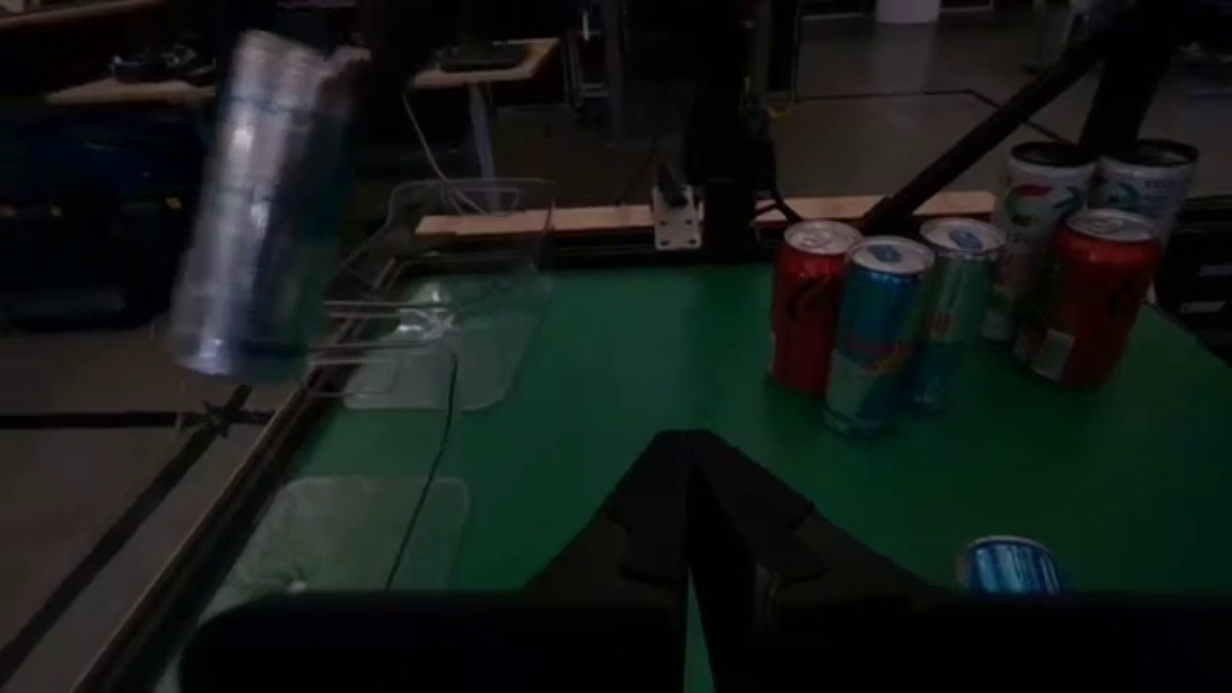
**Question:** From the image, estimate how long the red can at x=1080, y=310 really is. [m] Just the number.
**Answer:** 0.127

**Question:** Distance from the blue can at x=1007, y=566 to the red can at x=1080, y=310? [m] Just the number.
**Answer:** 0.241

